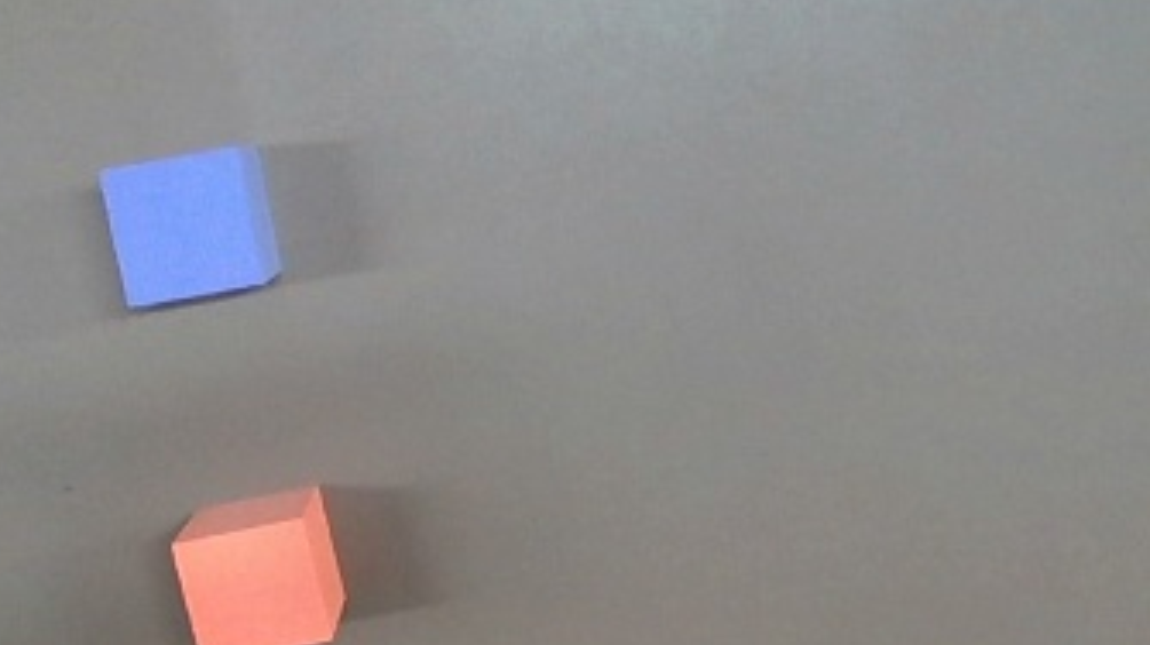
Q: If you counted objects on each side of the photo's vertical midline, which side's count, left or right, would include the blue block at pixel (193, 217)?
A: Left.
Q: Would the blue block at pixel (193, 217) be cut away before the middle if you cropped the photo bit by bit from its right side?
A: No.
